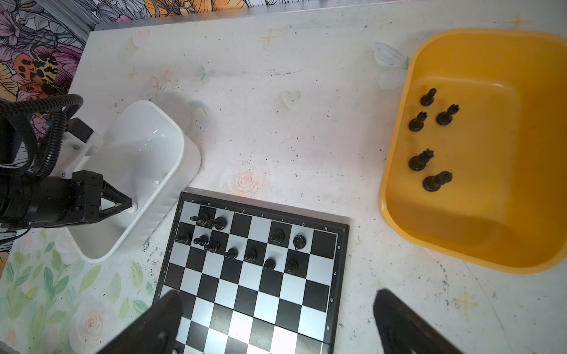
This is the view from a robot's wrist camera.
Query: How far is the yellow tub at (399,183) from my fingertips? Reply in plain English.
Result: The yellow tub is 10.1 inches away.
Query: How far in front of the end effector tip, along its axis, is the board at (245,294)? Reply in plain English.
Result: Approx. 5.1 inches.
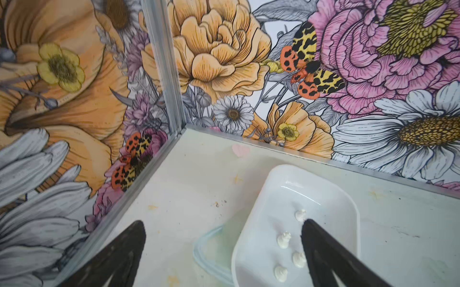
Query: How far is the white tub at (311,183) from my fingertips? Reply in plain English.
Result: The white tub at (311,183) is 13.2 inches away.
